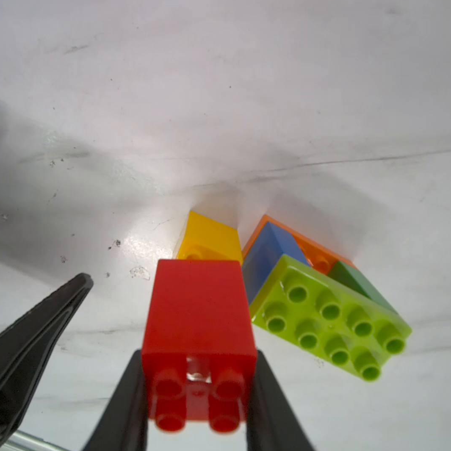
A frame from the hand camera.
Operator: Pick the yellow brick at (210, 239) as your reference: is the green lego brick at (305, 308) to the left or to the right in the frame?
Robot: right
Operator: Looking at this image, is the green lego brick at (305, 308) too wide for a gripper whose fingers open to 2 centimeters? Return a boolean.
Robot: true
Operator: To get to the green lego brick at (305, 308), does the yellow brick at (210, 239) need to travel up or down in the frame?
Robot: down
